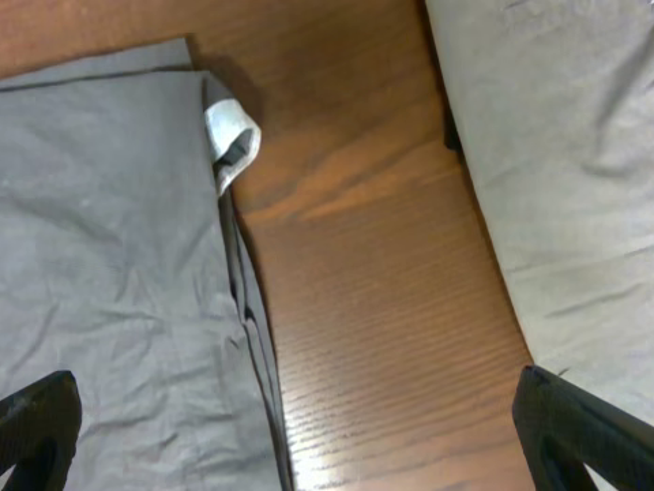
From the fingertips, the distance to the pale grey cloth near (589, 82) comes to 9.3 inches.
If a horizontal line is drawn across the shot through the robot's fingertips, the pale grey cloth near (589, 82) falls above it.
